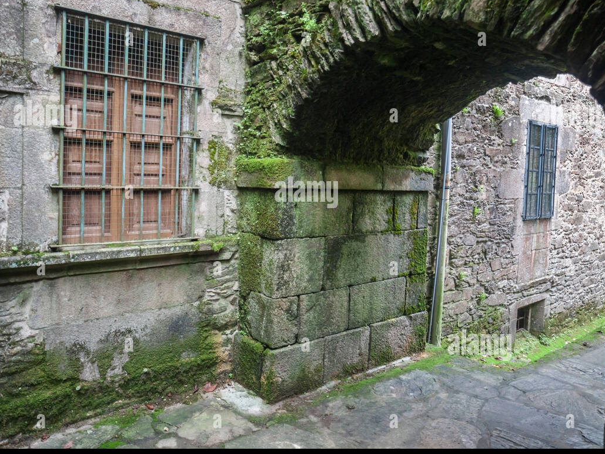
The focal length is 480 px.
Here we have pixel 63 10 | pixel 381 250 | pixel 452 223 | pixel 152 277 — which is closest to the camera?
pixel 63 10

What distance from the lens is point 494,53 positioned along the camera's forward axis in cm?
315

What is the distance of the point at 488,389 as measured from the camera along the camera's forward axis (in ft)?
14.9

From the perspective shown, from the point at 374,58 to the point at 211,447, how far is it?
3002mm

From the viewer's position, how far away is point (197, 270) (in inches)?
166

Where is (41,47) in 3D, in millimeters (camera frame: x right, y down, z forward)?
(-1795, -1235, 3291)

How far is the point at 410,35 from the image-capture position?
121 inches

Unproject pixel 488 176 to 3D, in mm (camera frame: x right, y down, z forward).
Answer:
(2442, -662, 6273)

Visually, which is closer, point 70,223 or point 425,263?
point 70,223

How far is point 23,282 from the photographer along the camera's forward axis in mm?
3338

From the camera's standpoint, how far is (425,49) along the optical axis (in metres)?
3.26

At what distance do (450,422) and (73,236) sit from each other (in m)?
3.28

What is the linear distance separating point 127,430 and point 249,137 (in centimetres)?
259

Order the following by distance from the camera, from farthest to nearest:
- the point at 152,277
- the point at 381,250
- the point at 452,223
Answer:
the point at 452,223
the point at 381,250
the point at 152,277

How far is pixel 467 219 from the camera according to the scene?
5.99 metres

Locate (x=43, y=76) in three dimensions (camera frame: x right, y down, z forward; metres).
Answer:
(-1.79, -1.04, 3.32)

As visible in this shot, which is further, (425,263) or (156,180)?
(425,263)

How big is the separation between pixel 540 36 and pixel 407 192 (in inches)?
110

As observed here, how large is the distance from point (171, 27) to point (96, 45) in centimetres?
62

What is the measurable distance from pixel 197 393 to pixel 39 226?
76.6 inches

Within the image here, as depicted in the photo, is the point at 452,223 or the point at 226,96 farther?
the point at 452,223

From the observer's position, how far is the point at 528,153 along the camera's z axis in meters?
6.90
